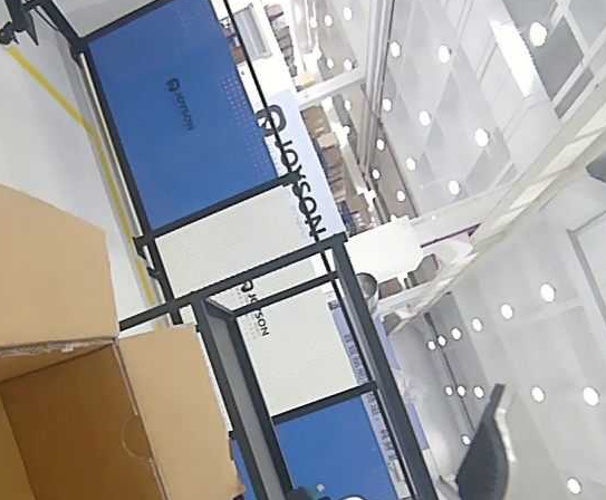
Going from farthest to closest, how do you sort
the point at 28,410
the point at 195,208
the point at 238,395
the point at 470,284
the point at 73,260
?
the point at 470,284
the point at 195,208
the point at 238,395
the point at 28,410
the point at 73,260

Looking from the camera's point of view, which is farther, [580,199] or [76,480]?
[580,199]

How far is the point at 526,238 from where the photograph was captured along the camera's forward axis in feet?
20.301

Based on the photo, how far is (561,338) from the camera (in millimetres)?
5931

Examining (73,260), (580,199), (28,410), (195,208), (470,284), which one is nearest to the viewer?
(73,260)

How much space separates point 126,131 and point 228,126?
2.174 ft

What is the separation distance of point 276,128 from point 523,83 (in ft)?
8.758

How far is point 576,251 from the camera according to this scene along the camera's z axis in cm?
563.4

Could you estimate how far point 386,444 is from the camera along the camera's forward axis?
125.32 inches

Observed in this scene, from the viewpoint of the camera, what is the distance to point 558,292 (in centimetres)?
590.4

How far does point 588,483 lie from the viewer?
18.486ft

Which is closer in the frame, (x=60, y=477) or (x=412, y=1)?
(x=60, y=477)

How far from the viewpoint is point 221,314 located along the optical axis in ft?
4.420

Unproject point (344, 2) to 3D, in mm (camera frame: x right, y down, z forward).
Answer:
(379, -2384, 5882)

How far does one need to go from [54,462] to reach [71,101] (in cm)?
317.8

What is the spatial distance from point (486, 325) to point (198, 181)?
4.223 meters

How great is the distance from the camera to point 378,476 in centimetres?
310.4

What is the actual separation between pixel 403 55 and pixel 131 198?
11.945 feet

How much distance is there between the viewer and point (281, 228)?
3.419 metres

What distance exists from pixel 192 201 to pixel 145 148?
1.531 ft

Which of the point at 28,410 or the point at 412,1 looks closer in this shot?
the point at 28,410

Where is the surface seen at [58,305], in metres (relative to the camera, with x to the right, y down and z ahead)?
(-0.205, 0.043, 0.431)

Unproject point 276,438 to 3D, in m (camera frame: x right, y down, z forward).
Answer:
(-0.071, 0.531, 1.471)
